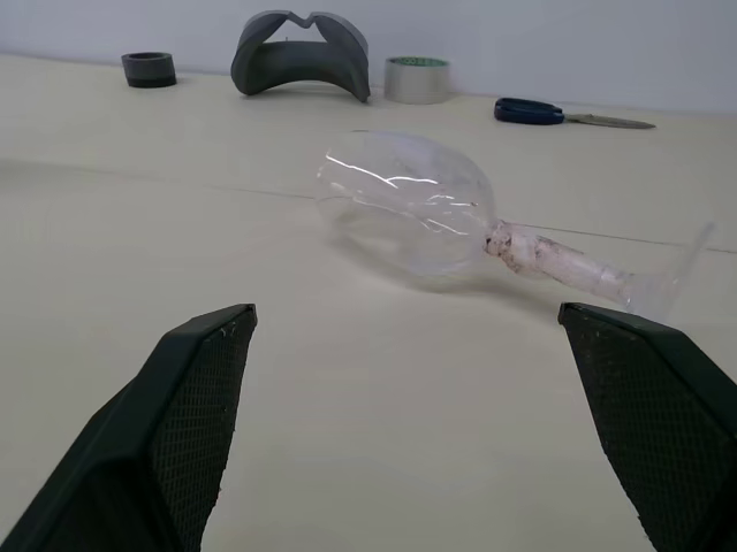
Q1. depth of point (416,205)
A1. It's about 23.1 cm away.

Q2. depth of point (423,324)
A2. It's about 21.3 cm away.

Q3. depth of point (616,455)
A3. It's about 8.1 cm away.

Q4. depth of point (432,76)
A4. It's about 55.3 cm away.

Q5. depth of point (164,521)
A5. It's about 6.0 cm away.

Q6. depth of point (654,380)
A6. It's about 7.0 cm away.

